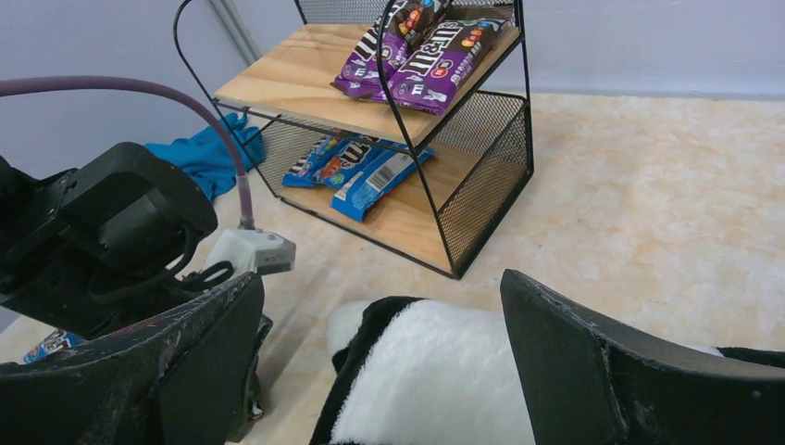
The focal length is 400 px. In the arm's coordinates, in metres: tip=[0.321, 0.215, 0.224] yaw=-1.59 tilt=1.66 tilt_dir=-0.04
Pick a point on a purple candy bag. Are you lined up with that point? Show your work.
Purple candy bag: pixel (429, 79)
Going straight down, the gripper lands at: (419, 351)
Gap right in the picture ≈ 0.026 m
Gap up in the picture ≈ 0.183 m
Picture right, in the arm's axes = (cos(yaw), sin(yaw)) = (cos(-1.59), sin(-1.59)) = (-0.019, -1.000)
Picture up, in the arm's axes = (-sin(yaw), cos(yaw)) = (1.000, -0.019)
Move = gap right × picture right + gap up × picture up = 0.026 × (-0.019, -1.000) + 0.183 × (1.000, -0.019) = (0.183, -0.029) m
New position = tip + move = (0.321, 0.215) + (0.183, -0.029) = (0.504, 0.186) m
Distance to move = √(0.183² + (-0.029)²) = 0.185 m
Lined up (within 0.02 m)? 0.185 ≥ 0.02, so no
